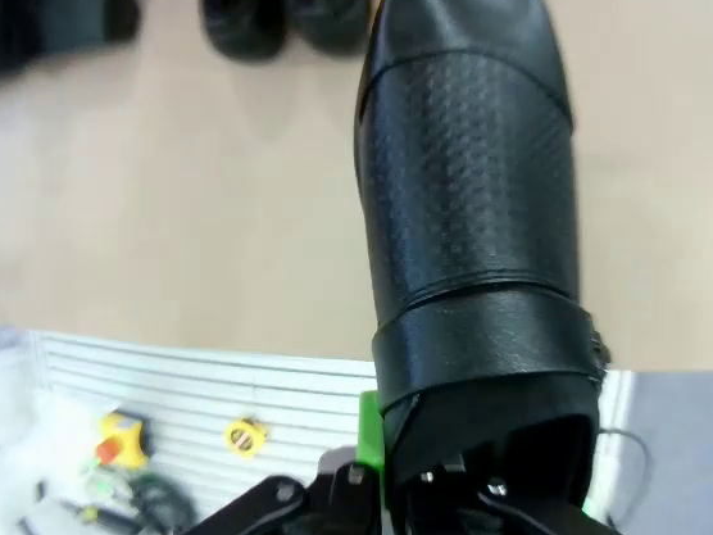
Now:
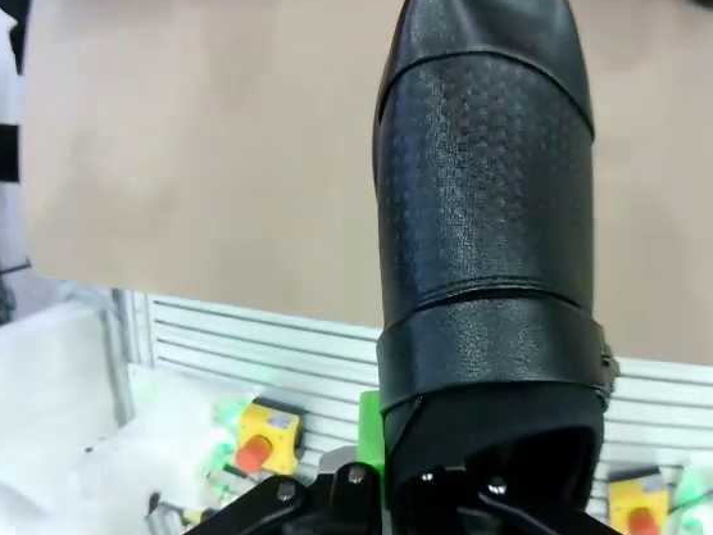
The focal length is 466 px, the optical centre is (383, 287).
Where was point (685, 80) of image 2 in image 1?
[324, 134]
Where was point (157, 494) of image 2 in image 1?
[42, 484]
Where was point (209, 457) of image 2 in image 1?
[89, 456]
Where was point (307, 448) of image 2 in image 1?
[156, 447]
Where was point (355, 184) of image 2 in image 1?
[121, 245]
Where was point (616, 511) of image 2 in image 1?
hidden
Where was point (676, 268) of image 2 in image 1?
[331, 285]
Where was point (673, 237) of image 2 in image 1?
[324, 262]
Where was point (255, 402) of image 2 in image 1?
[115, 412]
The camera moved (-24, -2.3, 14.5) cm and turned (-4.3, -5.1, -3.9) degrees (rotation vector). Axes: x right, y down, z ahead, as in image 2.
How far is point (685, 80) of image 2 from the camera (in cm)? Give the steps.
Match in image 1: (324, 134)
Lens distortion: too large to triangulate
Estimated depth ≈ 27.9 cm
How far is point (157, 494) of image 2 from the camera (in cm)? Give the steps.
Match in image 1: (42, 484)
Lens distortion: too large to triangulate
Estimated depth ≈ 51.4 cm
